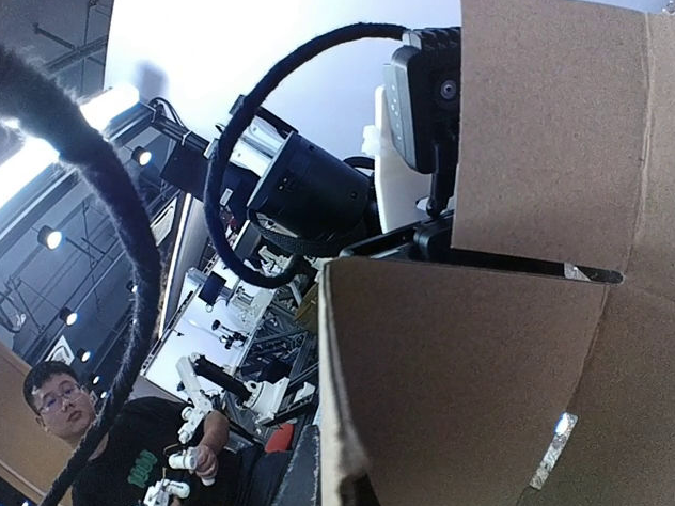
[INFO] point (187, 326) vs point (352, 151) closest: point (352, 151)
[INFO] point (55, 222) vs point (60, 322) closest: point (55, 222)
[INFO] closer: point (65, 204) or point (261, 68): point (261, 68)
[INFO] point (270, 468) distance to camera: 0.90 metres
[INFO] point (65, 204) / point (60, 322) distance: 1.77 metres
